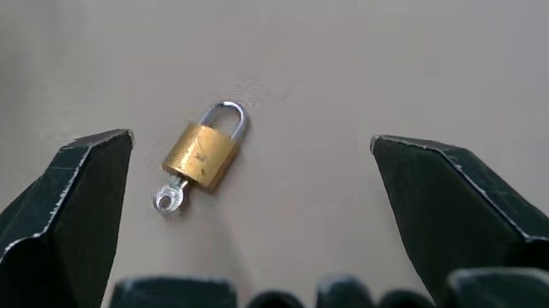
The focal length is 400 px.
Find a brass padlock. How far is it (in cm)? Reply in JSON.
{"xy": [203, 153], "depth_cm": 16.4}
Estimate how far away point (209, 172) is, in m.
0.162
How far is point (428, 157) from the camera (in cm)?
7.7
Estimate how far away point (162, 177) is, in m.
0.172
